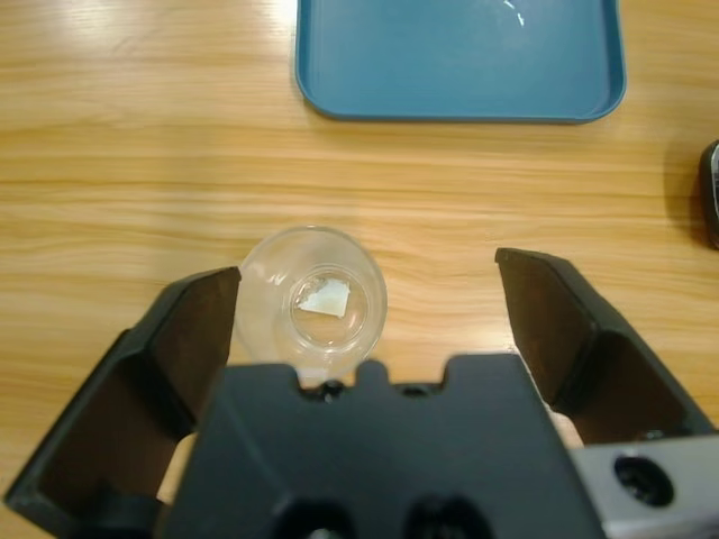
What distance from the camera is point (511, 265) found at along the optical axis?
0.366ft

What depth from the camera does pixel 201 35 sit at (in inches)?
9.98

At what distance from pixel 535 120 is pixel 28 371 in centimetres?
40.9

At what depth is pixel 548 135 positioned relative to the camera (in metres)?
0.244

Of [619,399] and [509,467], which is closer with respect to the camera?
[509,467]

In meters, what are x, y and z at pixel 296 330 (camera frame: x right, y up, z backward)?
(-0.050, -0.028, -0.234)

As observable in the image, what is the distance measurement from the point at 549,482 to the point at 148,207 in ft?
0.934

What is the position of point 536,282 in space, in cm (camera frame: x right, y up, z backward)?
(4.9, 0.3, -9.7)

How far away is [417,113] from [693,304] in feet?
0.787

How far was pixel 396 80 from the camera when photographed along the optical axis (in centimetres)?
24.6

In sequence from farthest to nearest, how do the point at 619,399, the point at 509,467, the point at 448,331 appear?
the point at 448,331, the point at 619,399, the point at 509,467

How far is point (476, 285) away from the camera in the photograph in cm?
23.6

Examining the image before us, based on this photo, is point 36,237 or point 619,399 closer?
point 619,399

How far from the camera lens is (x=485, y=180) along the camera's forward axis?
0.793 feet

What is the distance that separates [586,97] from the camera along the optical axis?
9.58 inches

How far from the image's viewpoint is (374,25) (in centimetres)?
25.0

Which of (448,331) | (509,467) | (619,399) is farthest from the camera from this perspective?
(448,331)

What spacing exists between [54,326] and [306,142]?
0.741 ft

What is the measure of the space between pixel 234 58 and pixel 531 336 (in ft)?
0.938

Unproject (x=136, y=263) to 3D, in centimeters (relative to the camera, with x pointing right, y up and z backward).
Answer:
(-16.6, 2.0, -24.0)

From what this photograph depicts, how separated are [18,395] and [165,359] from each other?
26.7cm

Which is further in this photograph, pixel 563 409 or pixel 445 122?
pixel 445 122

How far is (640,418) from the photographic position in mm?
65
